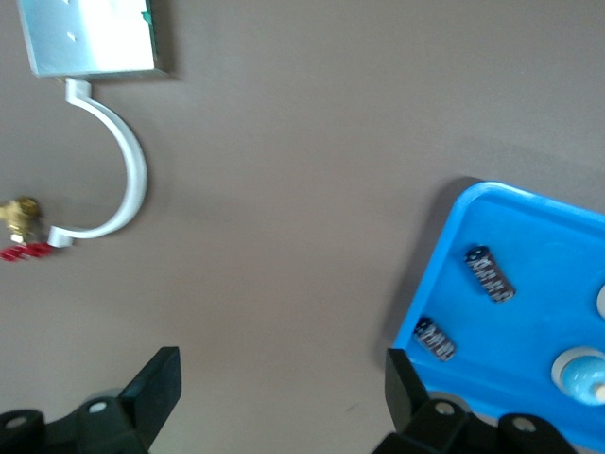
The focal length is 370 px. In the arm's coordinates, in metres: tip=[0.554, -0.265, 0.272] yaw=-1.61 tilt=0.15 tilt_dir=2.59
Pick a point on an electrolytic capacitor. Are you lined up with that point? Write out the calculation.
Electrolytic capacitor: at (479, 259)
Where the gripper would land: (314, 231)
Gap right in the picture ≈ 0.179 m
Gap up in the picture ≈ -0.023 m
Picture right, in the arm's axes = (cos(yaw), sin(yaw)) = (cos(-1.61), sin(-1.61)) = (-0.039, -0.999)
Picture up, in the arm's axes = (-sin(yaw), cos(yaw)) = (0.999, -0.039)
Move = gap right × picture right + gap up × picture up = 0.179 × (-0.039, -0.999) + (-0.023) × (0.999, -0.039) = (-0.030, -0.178) m
Goal = tip + move = (0.554, -0.265) + (-0.030, -0.178) = (0.524, -0.443) m
Length of the move = √((-0.030)² + (-0.178)²) = 0.181 m
Lined up (within 0.02 m)? 0.181 ≥ 0.02, so no
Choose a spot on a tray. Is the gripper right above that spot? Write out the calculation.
Tray: at (544, 241)
Where the gripper would land: (314, 231)
Gap right in the picture ≈ 0.262 m
Gap up in the picture ≈ -0.011 m
Picture right, in the arm's axes = (cos(yaw), sin(yaw)) = (cos(-1.61), sin(-1.61)) = (-0.039, -0.999)
Picture up, in the arm's axes = (-sin(yaw), cos(yaw)) = (0.999, -0.039)
Move = gap right × picture right + gap up × picture up = 0.262 × (-0.039, -0.999) + (-0.011) × (0.999, -0.039) = (-0.021, -0.261) m
Goal = tip + move = (0.554, -0.265) + (-0.021, -0.261) = (0.533, -0.526) m
Length of the move = √((-0.021)² + (-0.261)²) = 0.262 m
Lined up (within 0.02 m)? 0.262 ≥ 0.02, so no
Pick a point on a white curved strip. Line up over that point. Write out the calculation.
White curved strip: at (78, 92)
Where the gripper would land: (314, 231)
Gap right in the picture ≈ -0.254 m
Gap up in the picture ≈ 0.161 m
Picture right, in the arm's axes = (cos(yaw), sin(yaw)) = (cos(-1.61), sin(-1.61)) = (-0.039, -0.999)
Picture up, in the arm's axes = (-sin(yaw), cos(yaw)) = (0.999, -0.039)
Move = gap right × picture right + gap up × picture up = -0.254 × (-0.039, -0.999) + 0.161 × (0.999, -0.039) = (0.171, 0.247) m
Goal = tip + move = (0.554, -0.265) + (0.171, 0.247) = (0.725, -0.018) m
Length of the move = √(0.171² + 0.247²) = 0.300 m
Lined up already (within 0.02 m)? 0.300 ≥ 0.02, so no
